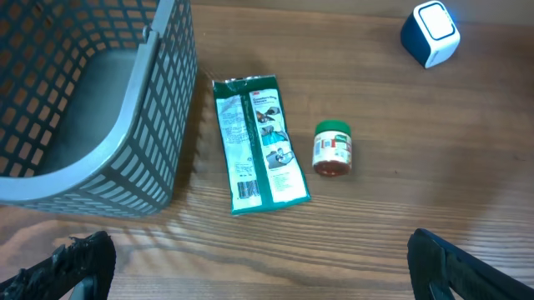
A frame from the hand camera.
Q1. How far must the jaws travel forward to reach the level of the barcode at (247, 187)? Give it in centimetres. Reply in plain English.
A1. Something like 32.4 centimeters.

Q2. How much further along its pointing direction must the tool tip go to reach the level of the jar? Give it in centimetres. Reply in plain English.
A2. The jar is 34.9 centimeters ahead.

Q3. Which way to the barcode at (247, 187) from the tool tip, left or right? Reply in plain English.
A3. Looks like left.

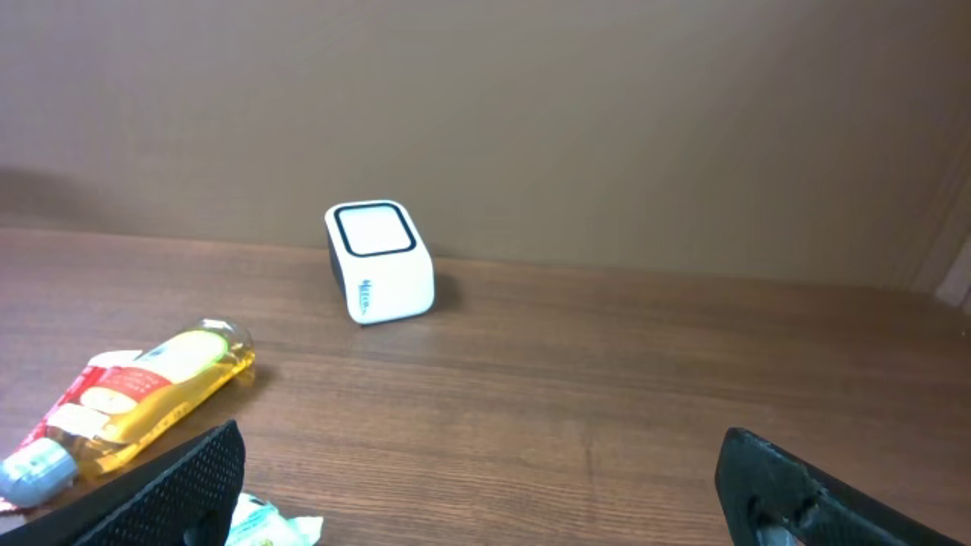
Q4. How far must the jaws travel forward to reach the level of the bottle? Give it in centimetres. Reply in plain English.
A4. Something like 16.7 centimeters.

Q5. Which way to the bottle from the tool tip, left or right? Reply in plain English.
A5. Looks like left.

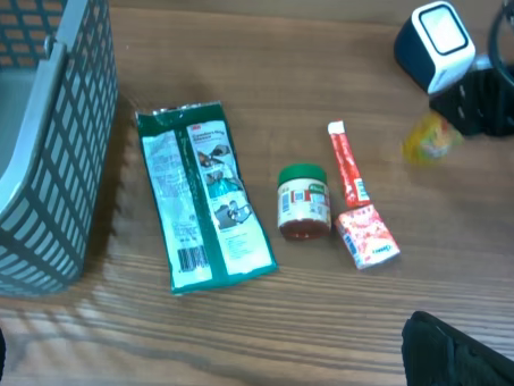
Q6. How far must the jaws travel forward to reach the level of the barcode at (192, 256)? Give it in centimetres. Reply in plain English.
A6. Something like 32.7 centimeters.

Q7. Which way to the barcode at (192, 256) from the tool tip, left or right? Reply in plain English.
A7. Looks like left.

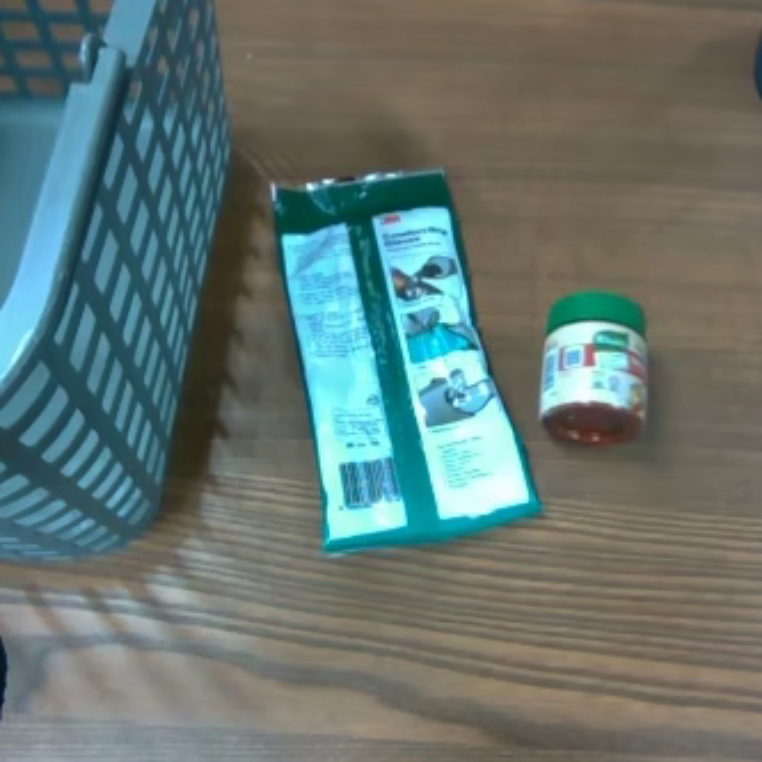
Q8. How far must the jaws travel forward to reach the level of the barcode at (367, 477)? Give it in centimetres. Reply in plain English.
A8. Something like 32.5 centimeters.

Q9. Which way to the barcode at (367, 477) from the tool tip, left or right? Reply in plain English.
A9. Looks like left.

